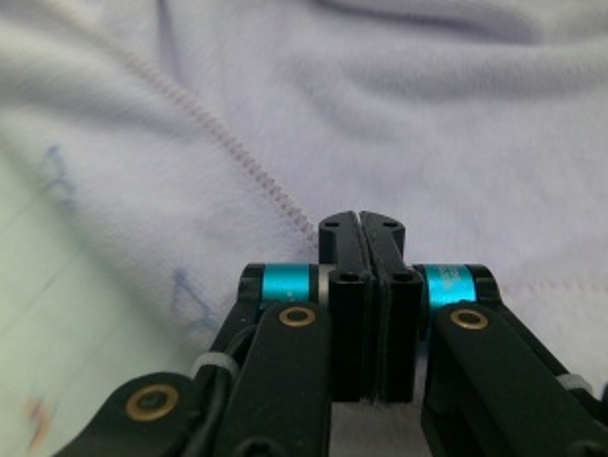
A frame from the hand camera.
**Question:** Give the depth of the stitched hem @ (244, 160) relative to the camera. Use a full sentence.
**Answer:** From where the picture was taken, the stitched hem @ (244, 160) is about 11.9 centimetres away.

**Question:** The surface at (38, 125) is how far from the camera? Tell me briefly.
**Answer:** The depth of the surface at (38, 125) is 12.2 centimetres.

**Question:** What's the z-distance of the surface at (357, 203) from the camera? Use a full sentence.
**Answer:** In camera coordinates, the surface at (357, 203) has a depth of 12.5 centimetres.

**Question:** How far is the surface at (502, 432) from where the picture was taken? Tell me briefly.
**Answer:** The surface at (502, 432) sits 5.0 centimetres from the camera.

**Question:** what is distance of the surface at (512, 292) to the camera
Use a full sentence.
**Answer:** In this image, the depth of the surface at (512, 292) is roughly 10.8 centimetres.

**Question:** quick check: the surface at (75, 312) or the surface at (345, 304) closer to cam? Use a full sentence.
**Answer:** From the camera's viewpoint, the closer of the surface at (75, 312) and the surface at (345, 304) is the surface at (345, 304).

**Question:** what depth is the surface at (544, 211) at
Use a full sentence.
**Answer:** From the lens, the surface at (544, 211) is about 12.5 centimetres away.

